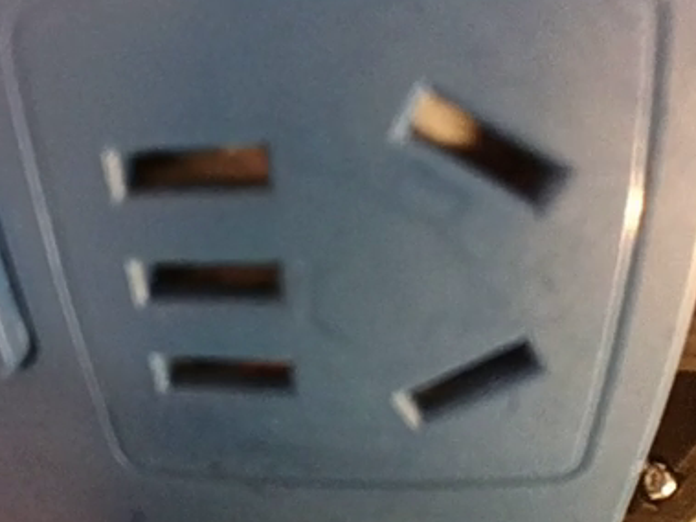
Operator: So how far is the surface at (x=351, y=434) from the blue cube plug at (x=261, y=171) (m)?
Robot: 0.021m
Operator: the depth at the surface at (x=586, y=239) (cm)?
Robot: 3.9cm
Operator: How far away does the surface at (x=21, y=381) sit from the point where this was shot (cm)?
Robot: 4.5cm
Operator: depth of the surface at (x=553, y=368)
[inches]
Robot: 1.7in
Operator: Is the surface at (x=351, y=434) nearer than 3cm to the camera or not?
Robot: Nope
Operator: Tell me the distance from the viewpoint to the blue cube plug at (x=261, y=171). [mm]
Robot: 38mm
